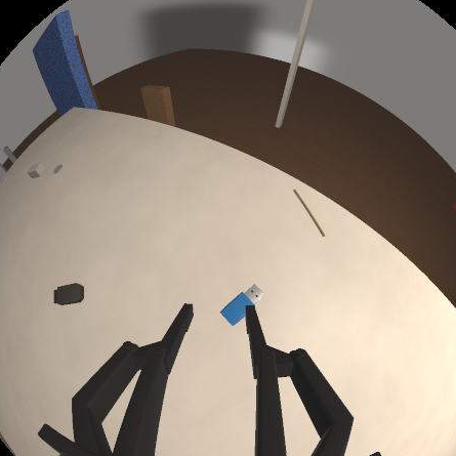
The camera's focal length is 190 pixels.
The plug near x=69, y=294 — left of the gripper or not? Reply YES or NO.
YES.
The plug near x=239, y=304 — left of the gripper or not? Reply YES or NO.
NO.
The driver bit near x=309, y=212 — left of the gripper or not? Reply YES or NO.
NO.
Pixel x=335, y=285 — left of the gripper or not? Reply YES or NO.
NO.
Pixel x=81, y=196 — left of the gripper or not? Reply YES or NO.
YES.
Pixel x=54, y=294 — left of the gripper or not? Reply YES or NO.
YES.
